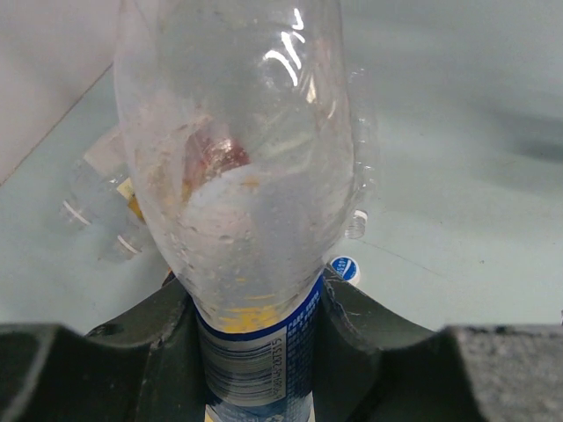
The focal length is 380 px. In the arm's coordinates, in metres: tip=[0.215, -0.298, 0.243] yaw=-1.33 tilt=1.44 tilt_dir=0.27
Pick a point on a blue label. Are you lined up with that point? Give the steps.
Blue label: at (259, 360)
Going straight down, the gripper lands at: (327, 361)
Gap right in the picture ≈ 0.015 m, after correcting for the viewing angle (in raw pixels, the point is left of the landing spot)
Gap up in the picture ≈ -0.050 m
Picture right, in the arm's axes = (cos(yaw), sin(yaw)) = (cos(-1.33), sin(-1.33)) = (0.238, -0.971)
Picture up, in the arm's axes = (-sin(yaw), cos(yaw)) = (0.971, 0.238)
Move = gap right × picture right + gap up × picture up = 0.015 × (0.238, -0.971) + (-0.050) × (0.971, 0.238) = (-0.045, -0.026) m
Goal = tip + move = (0.215, -0.298) + (-0.045, -0.026) = (0.170, -0.324) m
Distance to move = √((-0.045)² + (-0.026)²) = 0.052 m
Lined up (within 0.02 m)? 0.052 ≥ 0.02, so no
